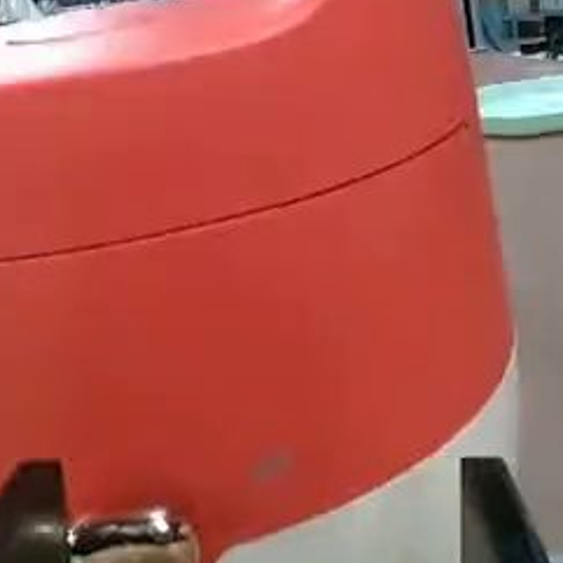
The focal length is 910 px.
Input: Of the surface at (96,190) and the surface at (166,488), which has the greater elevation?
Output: the surface at (96,190)
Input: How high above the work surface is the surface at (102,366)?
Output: 12.6 cm
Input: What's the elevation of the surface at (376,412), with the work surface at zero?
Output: 10.0 cm
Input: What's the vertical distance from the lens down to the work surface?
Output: 19.1 cm
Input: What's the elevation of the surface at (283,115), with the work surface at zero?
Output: 16.4 cm
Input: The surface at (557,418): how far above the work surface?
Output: 0.0 cm
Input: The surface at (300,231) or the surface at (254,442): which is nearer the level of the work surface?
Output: the surface at (254,442)
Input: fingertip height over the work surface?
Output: 10.6 cm
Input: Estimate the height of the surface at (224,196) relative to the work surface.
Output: 15.2 cm
